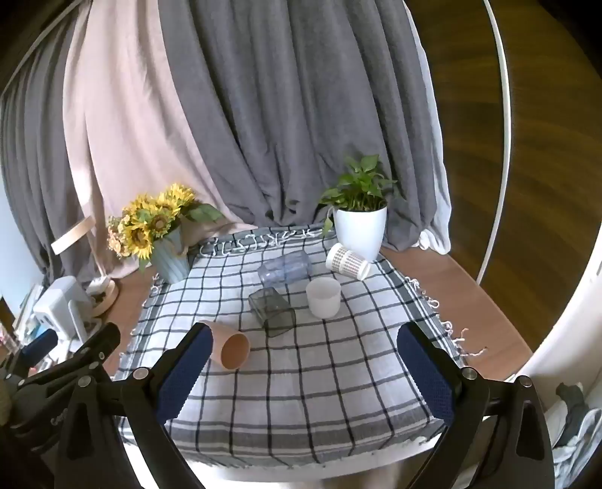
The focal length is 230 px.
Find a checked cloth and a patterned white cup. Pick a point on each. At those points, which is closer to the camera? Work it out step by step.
Checked cloth: at (323, 391), depth: about 32.8 cm
Patterned white cup: at (341, 260), depth: about 54.4 cm
Compare the depths: 32.8 < 54.4
Closer to the camera: checked cloth
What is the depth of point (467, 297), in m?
0.450
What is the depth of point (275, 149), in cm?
60.8
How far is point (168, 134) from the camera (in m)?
0.516
